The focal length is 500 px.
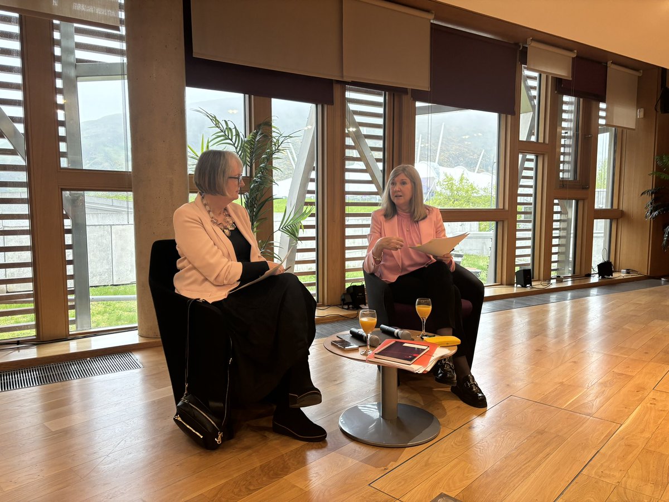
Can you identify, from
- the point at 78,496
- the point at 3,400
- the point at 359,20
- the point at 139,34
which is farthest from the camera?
the point at 359,20

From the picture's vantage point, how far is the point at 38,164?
349 centimetres

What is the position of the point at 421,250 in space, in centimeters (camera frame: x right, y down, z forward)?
(46, 0, 265)

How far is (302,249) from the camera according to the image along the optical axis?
4.81 metres

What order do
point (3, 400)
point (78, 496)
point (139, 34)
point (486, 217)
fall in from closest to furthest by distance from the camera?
point (78, 496) < point (3, 400) < point (139, 34) < point (486, 217)

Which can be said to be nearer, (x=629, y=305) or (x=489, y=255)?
(x=629, y=305)

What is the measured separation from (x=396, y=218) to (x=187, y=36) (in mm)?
2222

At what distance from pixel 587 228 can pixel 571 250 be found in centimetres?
37

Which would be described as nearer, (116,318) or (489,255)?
(116,318)

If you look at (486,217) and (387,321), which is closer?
(387,321)

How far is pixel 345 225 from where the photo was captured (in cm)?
497

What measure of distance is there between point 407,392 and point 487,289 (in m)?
3.44

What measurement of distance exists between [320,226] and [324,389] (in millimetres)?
2235

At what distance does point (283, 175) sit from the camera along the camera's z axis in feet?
15.2

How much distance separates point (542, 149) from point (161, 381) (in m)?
5.43

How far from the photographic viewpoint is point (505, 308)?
5.11 m

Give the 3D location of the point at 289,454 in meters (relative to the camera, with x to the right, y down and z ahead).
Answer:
(-0.19, 0.84, 2.08)

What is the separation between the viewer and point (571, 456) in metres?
2.06

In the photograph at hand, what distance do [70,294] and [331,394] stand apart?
222cm

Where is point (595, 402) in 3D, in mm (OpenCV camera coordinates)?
(1374, 798, 2648)

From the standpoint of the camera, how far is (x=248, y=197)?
3.94m

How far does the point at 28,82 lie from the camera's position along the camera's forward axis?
342cm

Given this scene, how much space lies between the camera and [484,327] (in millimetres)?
4297
